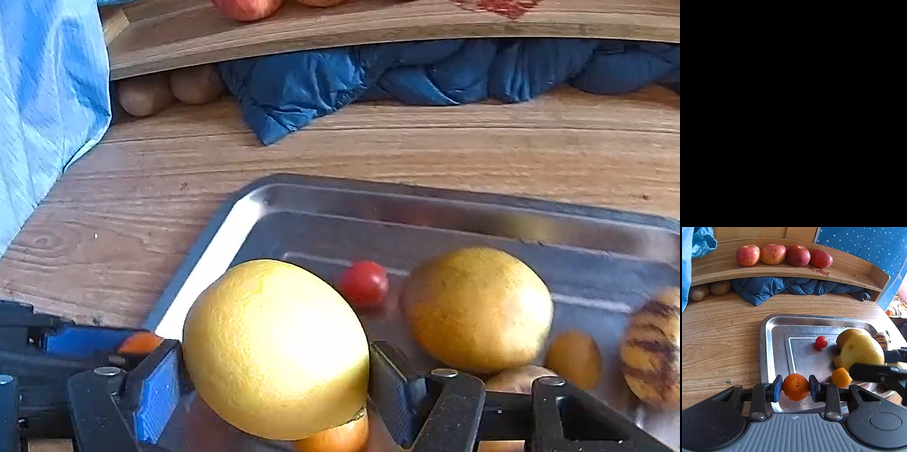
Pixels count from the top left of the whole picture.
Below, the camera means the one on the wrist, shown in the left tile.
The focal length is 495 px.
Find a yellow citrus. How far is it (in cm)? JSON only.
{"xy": [276, 348], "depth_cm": 12.0}
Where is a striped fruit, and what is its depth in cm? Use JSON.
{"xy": [677, 345], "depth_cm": 13.7}
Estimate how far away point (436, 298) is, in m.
0.195
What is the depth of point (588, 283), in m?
0.214
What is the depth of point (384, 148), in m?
0.335
